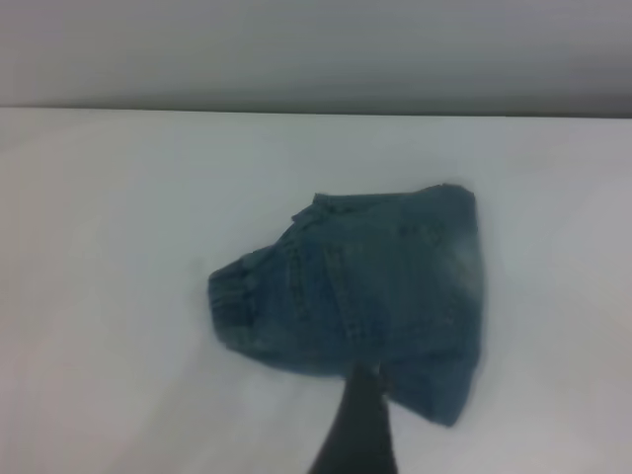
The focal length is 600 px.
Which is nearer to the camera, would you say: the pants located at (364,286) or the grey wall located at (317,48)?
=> pants
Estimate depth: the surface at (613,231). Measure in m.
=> 0.608
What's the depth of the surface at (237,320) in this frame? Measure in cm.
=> 66.7
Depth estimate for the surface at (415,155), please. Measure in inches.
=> 28.4
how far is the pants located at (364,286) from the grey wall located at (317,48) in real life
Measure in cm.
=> 32.0
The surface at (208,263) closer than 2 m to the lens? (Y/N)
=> Y
